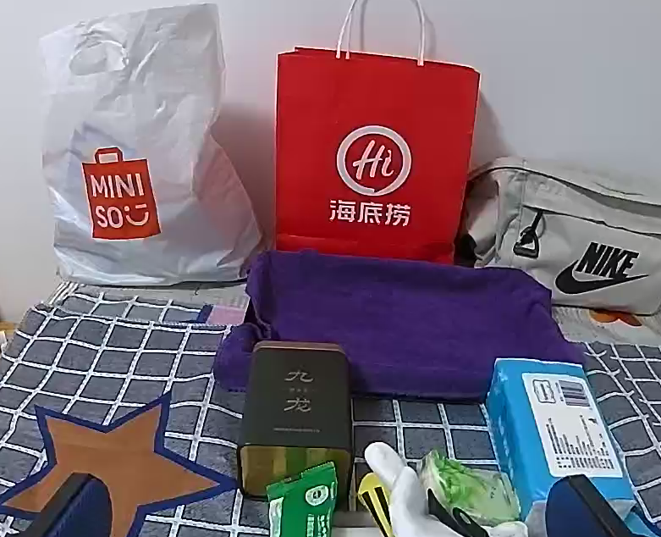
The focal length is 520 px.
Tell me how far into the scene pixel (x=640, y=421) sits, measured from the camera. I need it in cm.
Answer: Approximately 43.4 cm
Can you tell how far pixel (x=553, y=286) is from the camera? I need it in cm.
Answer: Approximately 63.2 cm
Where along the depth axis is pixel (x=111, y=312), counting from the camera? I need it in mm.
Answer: Approximately 546 mm
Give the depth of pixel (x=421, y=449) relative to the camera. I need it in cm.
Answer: Approximately 41.2 cm
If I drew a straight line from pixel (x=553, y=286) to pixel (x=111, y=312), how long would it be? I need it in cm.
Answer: Approximately 54.2 cm
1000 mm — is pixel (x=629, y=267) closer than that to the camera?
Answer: Yes
